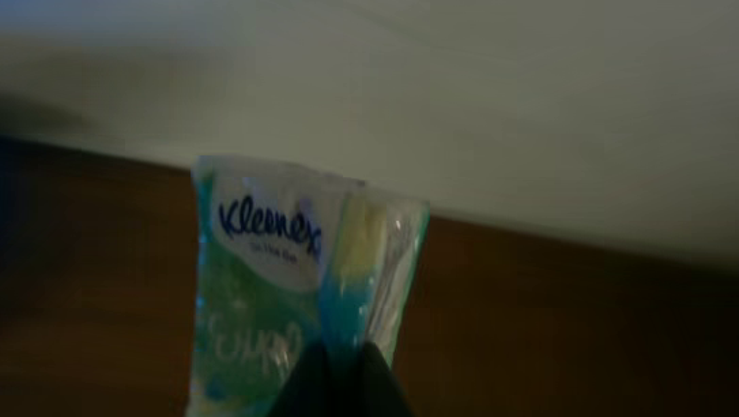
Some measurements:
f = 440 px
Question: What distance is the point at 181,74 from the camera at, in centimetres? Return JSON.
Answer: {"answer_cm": 23.3}

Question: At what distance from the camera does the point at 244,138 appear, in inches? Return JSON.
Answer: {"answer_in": 11.5}

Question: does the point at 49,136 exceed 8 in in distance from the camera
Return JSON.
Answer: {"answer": true}

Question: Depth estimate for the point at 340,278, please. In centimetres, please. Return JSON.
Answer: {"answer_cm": 9.5}

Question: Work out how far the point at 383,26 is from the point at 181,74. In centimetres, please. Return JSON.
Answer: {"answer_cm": 11.3}

